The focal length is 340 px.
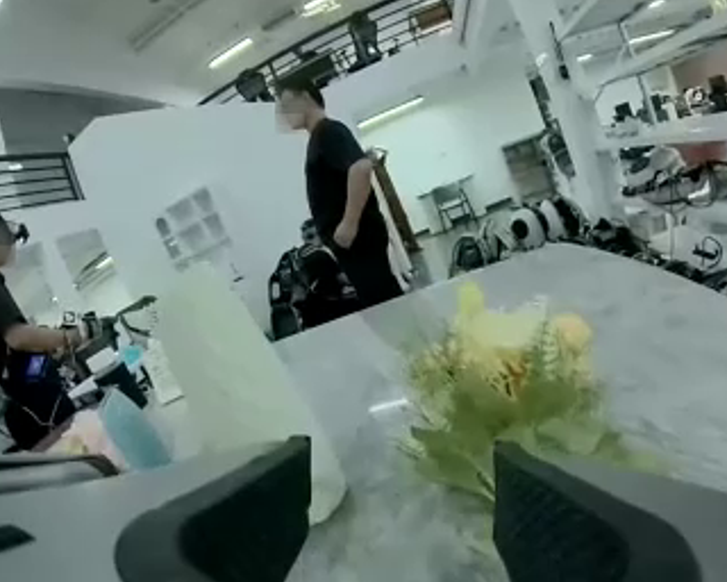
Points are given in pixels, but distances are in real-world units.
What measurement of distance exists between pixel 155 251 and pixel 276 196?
1803 millimetres

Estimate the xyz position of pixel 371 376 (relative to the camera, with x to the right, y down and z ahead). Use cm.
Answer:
(0.9, 11.0, 43.7)

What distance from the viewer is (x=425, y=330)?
1.627 ft

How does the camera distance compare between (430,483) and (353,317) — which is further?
(353,317)

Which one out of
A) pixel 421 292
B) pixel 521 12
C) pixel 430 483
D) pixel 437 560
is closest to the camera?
pixel 437 560

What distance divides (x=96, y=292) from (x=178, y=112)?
2.760 meters

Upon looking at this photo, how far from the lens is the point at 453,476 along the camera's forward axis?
0.709 ft

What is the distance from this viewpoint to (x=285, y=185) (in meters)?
3.641

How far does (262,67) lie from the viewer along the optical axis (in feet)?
15.992

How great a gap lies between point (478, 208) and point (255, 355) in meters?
5.892

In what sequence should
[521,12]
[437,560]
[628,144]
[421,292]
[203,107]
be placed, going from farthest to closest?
1. [203,107]
2. [521,12]
3. [628,144]
4. [421,292]
5. [437,560]

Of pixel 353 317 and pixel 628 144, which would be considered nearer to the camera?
pixel 353 317

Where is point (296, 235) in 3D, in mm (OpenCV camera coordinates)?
(-746, -611, 3756)

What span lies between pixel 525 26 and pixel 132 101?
7.145m

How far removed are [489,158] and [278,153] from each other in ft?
11.869

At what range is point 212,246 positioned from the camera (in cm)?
392.7

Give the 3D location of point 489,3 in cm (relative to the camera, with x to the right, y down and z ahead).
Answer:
(117.0, -282.1, 258.2)

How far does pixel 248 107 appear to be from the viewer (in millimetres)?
3481

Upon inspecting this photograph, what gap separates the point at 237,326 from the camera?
22.0 cm

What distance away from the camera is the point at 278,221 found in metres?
3.746

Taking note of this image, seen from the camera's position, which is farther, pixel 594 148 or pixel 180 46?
pixel 180 46

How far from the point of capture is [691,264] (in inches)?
49.25

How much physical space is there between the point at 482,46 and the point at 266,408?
17.087ft
